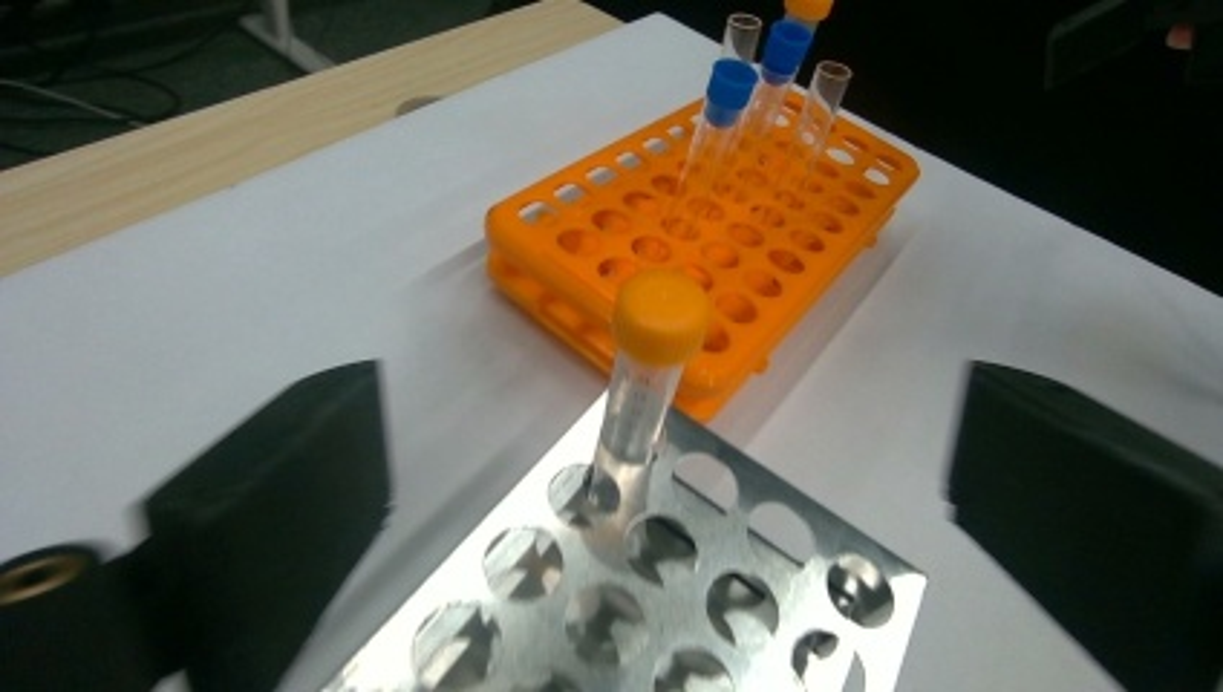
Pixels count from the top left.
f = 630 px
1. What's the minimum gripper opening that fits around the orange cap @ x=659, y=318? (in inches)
I'd estimate 0.8 inches.
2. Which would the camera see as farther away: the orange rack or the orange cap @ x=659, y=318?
The orange rack is farther.
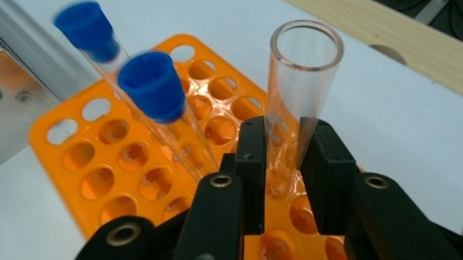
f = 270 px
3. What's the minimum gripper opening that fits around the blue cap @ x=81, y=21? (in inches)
I'd estimate 0.6 inches.
